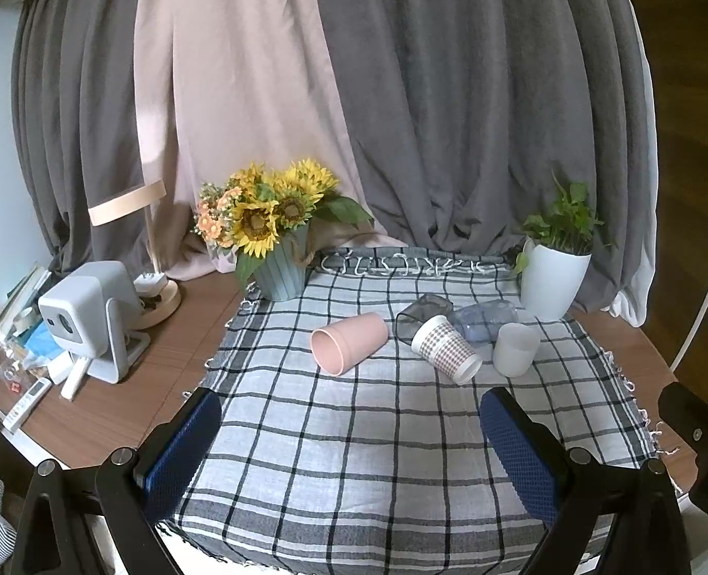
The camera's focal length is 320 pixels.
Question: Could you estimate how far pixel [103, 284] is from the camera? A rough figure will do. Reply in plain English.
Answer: 0.39 metres.

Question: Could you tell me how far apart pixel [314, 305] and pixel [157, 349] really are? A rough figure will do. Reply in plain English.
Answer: Best guess: 0.33 metres.

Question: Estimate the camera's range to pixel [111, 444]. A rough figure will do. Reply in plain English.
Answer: That's 0.32 metres.

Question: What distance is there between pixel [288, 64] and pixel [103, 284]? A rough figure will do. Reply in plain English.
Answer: 0.52 metres

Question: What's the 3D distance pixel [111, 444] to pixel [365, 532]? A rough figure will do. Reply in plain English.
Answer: About 0.38 metres apart.

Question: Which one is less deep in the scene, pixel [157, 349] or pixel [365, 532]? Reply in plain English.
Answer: That would be pixel [365, 532].

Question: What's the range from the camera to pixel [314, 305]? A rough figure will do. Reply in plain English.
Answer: Around 0.62 metres.

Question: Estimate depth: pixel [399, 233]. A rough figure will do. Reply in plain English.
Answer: Its depth is about 0.75 metres.

